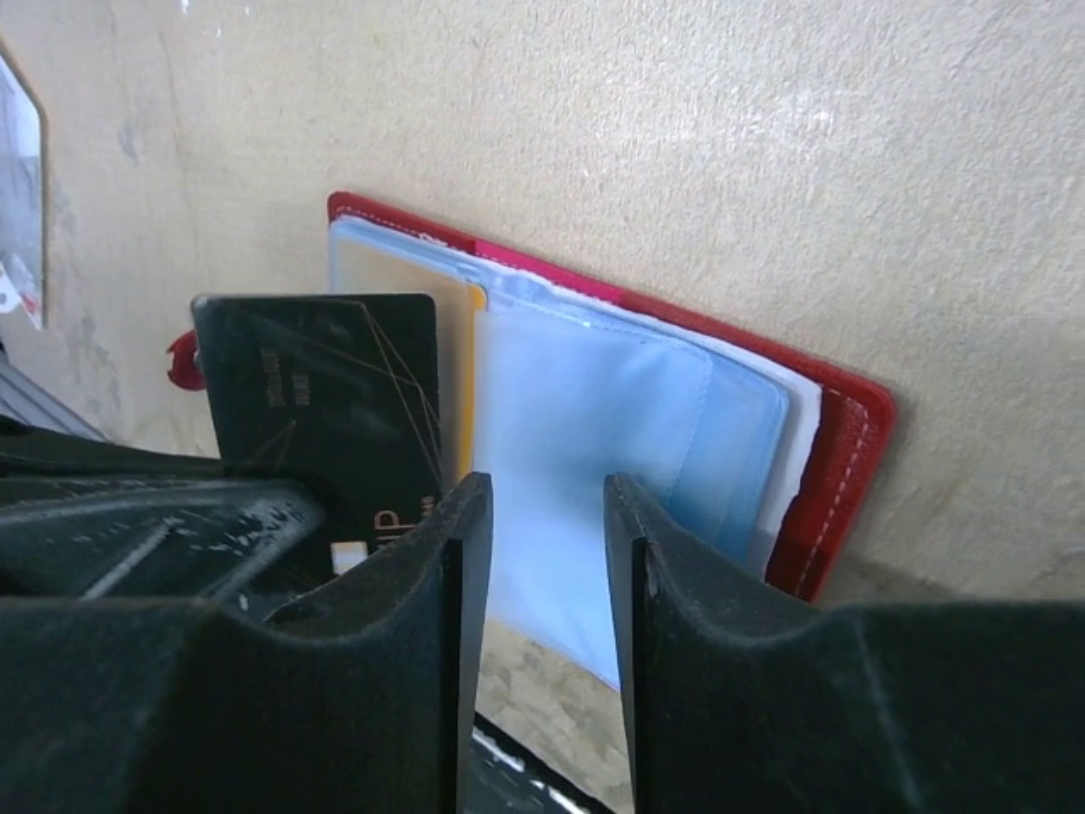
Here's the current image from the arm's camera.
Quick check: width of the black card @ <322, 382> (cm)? That'd be about 5.5 centimetres.
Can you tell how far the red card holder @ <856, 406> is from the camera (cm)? About 11.6 centimetres.
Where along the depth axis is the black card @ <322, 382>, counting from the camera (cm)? 16.3 centimetres from the camera.
